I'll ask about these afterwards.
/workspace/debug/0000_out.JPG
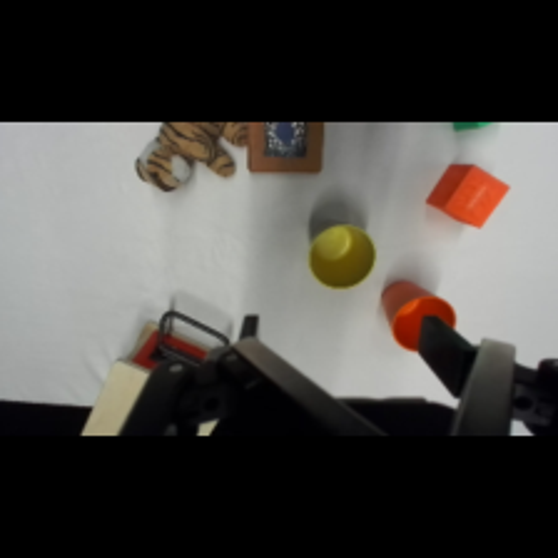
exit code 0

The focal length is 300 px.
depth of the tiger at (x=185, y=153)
348 mm

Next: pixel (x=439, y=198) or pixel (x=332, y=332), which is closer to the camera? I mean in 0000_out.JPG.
Pixel (x=439, y=198)

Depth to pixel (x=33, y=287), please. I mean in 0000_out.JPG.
455 mm

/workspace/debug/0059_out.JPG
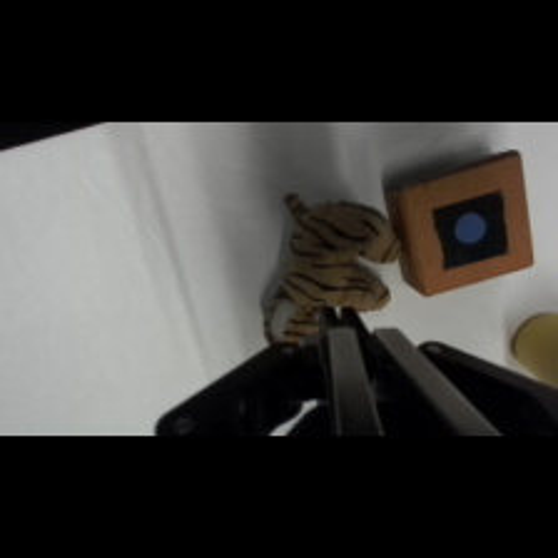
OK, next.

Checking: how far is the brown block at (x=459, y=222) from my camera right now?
227 mm

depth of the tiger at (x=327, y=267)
219 mm

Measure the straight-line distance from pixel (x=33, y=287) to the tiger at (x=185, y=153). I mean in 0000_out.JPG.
325 mm

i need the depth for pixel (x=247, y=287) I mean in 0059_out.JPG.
279 mm

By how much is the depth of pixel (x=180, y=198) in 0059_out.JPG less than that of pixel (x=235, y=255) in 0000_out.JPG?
176 mm

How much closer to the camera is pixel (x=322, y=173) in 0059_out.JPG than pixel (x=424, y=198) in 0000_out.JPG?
154 mm

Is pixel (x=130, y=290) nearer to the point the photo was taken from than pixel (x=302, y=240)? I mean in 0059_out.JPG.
No

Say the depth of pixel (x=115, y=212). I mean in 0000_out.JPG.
417 mm

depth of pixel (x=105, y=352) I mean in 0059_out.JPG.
296 mm

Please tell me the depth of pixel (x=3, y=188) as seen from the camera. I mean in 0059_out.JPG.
261 mm

